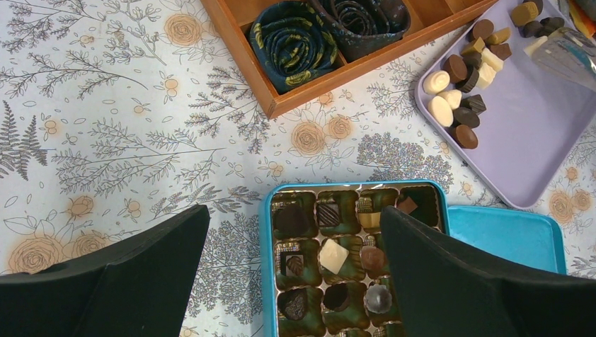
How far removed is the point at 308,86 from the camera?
0.983 ft

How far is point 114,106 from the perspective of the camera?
30.1 cm

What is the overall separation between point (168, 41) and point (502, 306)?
0.36 metres

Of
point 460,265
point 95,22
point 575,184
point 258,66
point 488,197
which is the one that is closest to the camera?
point 460,265

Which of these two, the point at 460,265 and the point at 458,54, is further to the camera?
the point at 458,54

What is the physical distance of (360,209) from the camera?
304 mm

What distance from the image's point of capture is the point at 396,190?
30.1cm

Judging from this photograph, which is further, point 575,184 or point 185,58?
point 575,184

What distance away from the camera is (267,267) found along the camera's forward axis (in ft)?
0.85

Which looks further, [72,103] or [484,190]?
[484,190]

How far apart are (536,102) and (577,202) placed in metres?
0.15

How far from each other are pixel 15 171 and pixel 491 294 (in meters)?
0.36

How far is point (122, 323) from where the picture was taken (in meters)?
0.08

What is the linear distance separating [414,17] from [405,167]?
20.4cm

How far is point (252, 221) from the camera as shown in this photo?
312mm

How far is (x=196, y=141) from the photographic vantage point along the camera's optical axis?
31.4 cm

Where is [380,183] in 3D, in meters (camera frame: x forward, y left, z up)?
(0.290, -0.079, -0.015)

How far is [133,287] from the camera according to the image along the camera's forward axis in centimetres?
8.1

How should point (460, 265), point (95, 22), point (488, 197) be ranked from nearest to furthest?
1. point (460, 265)
2. point (95, 22)
3. point (488, 197)

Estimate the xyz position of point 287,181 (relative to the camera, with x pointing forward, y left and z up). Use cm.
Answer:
(32.8, 1.2, -1.4)

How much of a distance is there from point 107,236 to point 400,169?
0.32 meters

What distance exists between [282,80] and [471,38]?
30.0 centimetres

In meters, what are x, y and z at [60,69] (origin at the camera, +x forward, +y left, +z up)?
(0.297, 0.233, 0.097)
